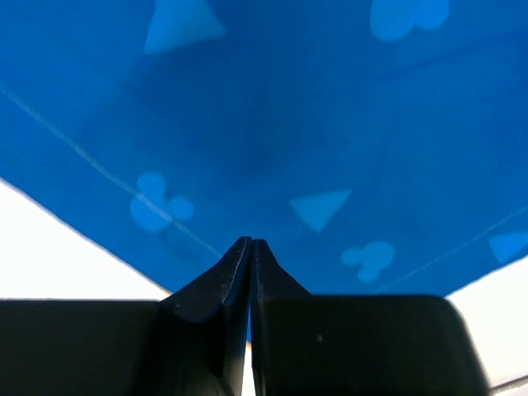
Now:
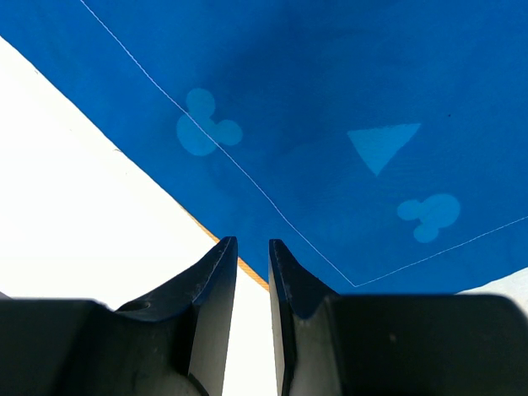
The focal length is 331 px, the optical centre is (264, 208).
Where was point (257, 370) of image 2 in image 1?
out of view
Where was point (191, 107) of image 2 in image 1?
[142, 190]
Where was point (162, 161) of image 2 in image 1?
[118, 237]
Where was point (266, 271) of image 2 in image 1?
hidden
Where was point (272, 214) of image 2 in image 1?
hidden
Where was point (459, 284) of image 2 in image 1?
hidden
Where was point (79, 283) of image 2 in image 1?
hidden
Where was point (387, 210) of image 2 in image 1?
[332, 259]
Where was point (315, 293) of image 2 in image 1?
on the gripper
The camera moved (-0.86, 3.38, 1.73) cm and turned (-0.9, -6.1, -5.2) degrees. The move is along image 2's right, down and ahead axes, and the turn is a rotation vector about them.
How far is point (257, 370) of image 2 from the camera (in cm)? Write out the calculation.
Match in image 1: out of view, so can't triangulate
Estimated depth ≈ 31.4 cm
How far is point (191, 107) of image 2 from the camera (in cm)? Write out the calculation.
Match in image 1: (142, 190)
Lens distortion: small
Without the rotation = (142, 190) rotated by (0.9, 6.1, 5.2) degrees = (183, 176)
Parallax in y = 176 - 107 = 69 px
Pixels from centre = 176 - 208 = -32 px
Depth = (focal length × move down - pixels from centre × move ahead) / parallax = (331 × 3.38 - (-32) × 1.73) / 69 = (1118.78 - (-55.36)) / 69 = 1174.14 / 69 = 17.0 cm
